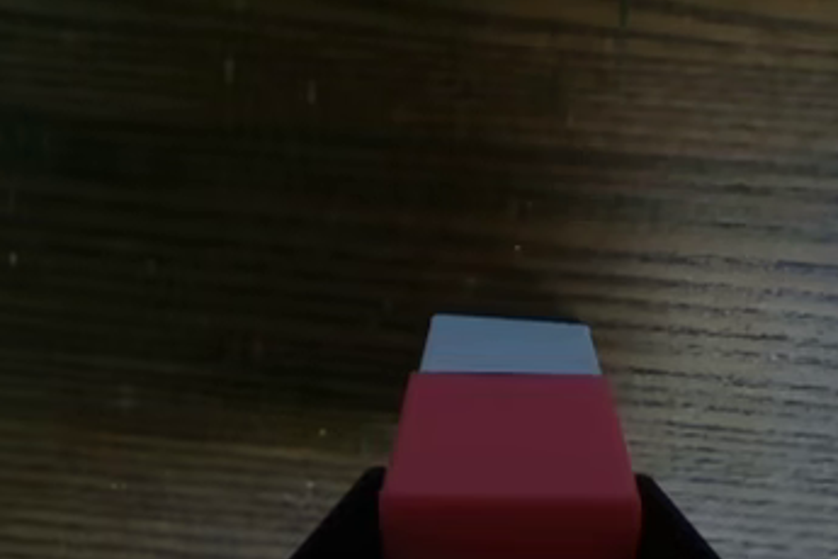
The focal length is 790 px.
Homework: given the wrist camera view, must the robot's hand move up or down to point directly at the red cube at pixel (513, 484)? up
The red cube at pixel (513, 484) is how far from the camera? roughly 8.2 centimeters
